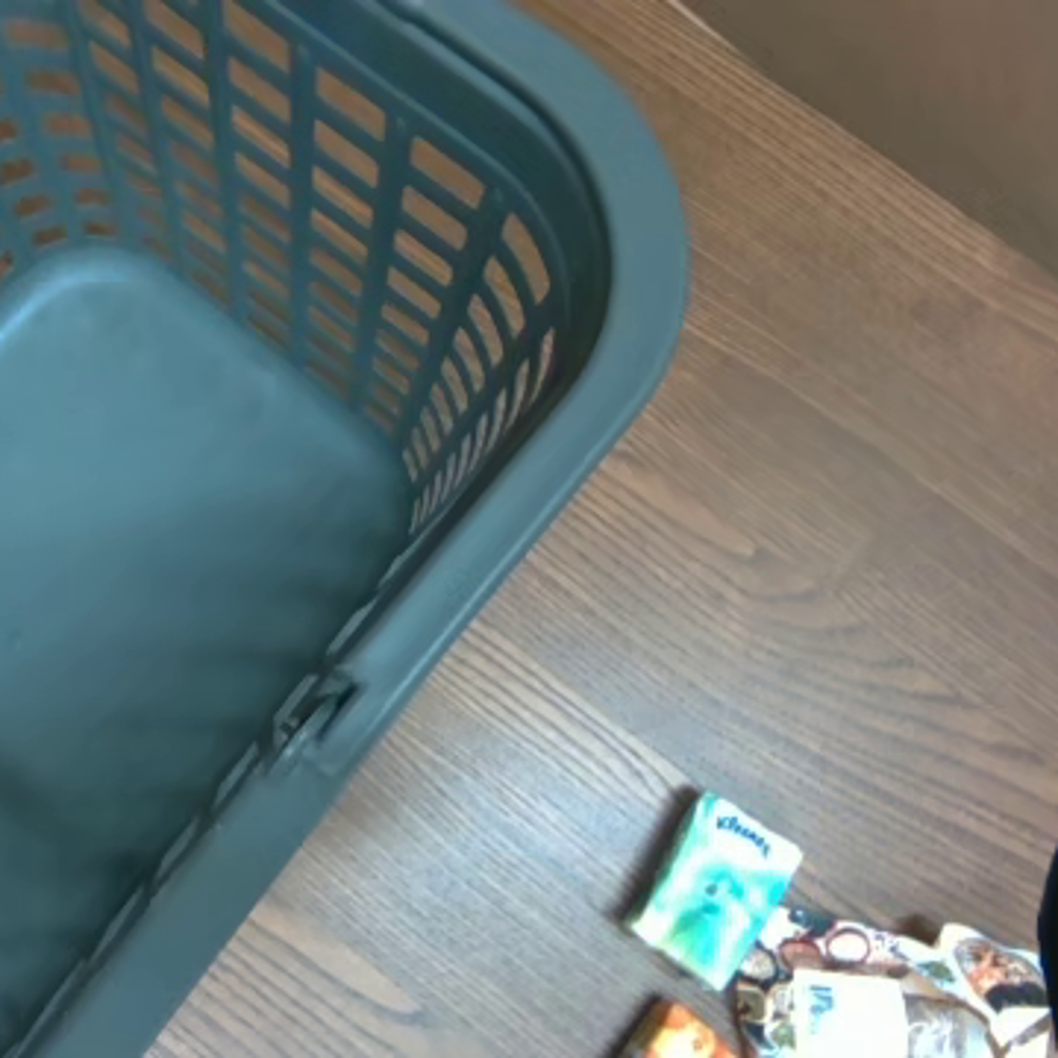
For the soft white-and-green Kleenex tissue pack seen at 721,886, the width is 0.052 m.
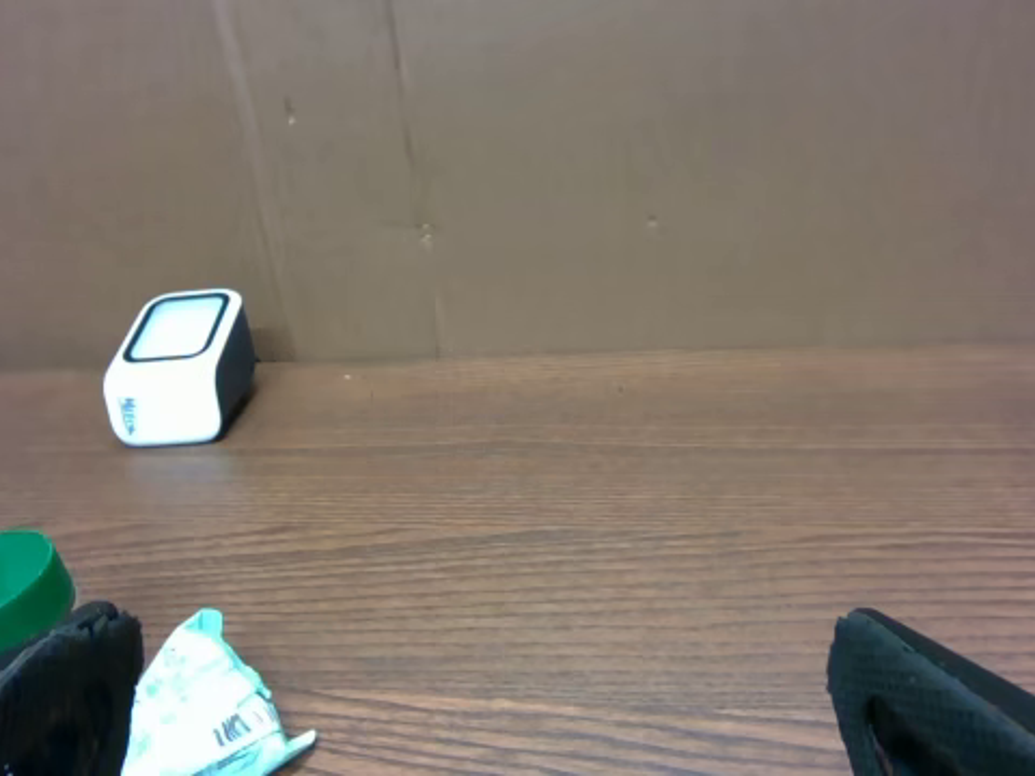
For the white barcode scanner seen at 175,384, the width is 0.112 m.
